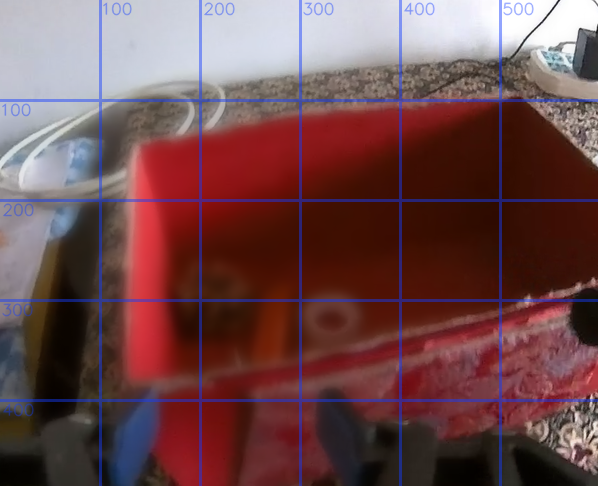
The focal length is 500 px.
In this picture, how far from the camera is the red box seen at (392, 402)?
21.2 cm
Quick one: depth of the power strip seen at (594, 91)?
58.5 cm
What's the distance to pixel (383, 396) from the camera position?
20.6 cm
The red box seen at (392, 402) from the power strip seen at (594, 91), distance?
60.4 cm
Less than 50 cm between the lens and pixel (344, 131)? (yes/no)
yes
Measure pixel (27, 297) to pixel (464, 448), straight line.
40.2 cm
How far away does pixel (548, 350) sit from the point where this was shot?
21.9 cm
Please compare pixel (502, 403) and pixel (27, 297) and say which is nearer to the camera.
pixel (502, 403)
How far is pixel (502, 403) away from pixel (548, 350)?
4.9 cm
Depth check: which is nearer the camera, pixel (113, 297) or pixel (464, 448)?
pixel (464, 448)
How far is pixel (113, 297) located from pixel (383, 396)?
26.1 cm
